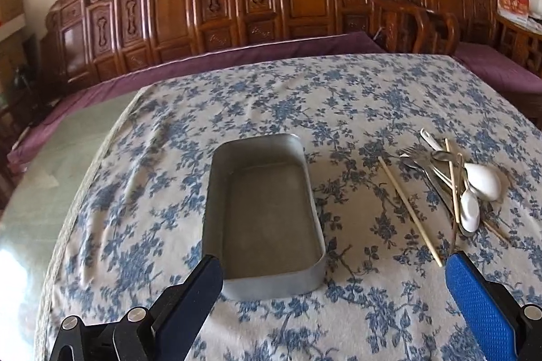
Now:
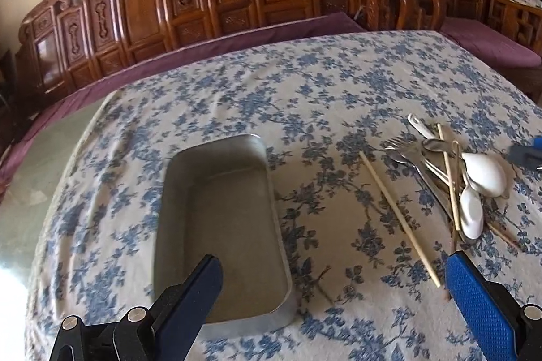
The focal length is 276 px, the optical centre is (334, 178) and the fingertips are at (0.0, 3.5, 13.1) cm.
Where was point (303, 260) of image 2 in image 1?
[329, 239]
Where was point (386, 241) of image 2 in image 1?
[398, 229]
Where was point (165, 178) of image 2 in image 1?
[206, 165]
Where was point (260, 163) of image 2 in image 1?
[295, 159]
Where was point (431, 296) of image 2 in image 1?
[433, 273]
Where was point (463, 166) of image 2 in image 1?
[465, 174]
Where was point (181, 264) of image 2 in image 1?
[221, 237]
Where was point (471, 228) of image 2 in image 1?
[469, 223]
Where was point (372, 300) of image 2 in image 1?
[385, 273]
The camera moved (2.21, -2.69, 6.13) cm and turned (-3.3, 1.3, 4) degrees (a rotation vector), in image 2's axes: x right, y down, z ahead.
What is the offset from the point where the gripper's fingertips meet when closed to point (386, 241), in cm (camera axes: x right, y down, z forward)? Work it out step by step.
In image 1: (398, 229)
Lens distortion: small
Corrected for the turn = (398, 229) rotated by (3.3, -1.3, -4) degrees = (394, 208)
Shift in y = 208 - 241 = -33 px
Pixels from centre = 208 - 178 = 30 px
Depth = (focal length * move down - pixels from centre * move ahead) / shift = (276 * (-2.69) - 30 * 6.13) / (-33) = (-742.44 - 183.9) / (-33) = -926.34 / (-33) = 28.1 cm
Right of the camera ~ 5.5 cm
Down from the camera ~ 6.7 cm
From the fingertips = (right, down, depth) - fingertips = (5.5, 6.7, 28.1) - (0.0, 3.5, 13.1) = (5.5, 3.2, 15.0) cm
Would the fingertips close on that exact spot? no
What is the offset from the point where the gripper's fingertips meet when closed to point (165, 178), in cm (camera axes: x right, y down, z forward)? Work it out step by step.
In image 1: (206, 165)
Lens distortion: too large to triangulate
Depth ~ 26.3 cm
Right of the camera ~ -18.6 cm
Down from the camera ~ 0.0 cm
From the fingertips = (right, down, depth) - fingertips = (-18.6, 0.0, 26.3) - (0.0, 3.5, 13.1) = (-18.6, -3.5, 13.2) cm
Would the fingertips close on that exact spot? no
